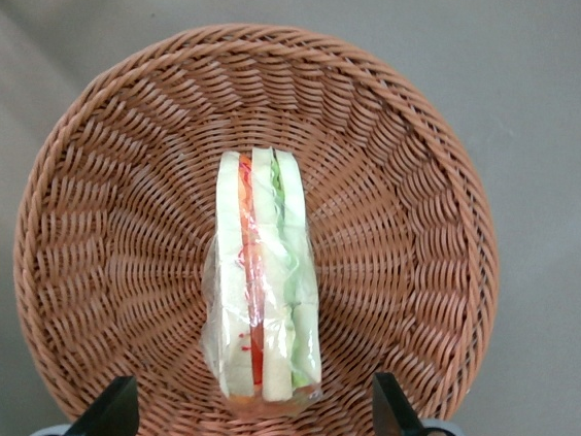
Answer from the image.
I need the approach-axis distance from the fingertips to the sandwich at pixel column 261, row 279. 2.6 cm
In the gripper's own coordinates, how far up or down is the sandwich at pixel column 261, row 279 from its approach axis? 2.7 cm up
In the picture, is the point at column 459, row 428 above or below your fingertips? below
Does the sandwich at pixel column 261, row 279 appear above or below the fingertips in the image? above
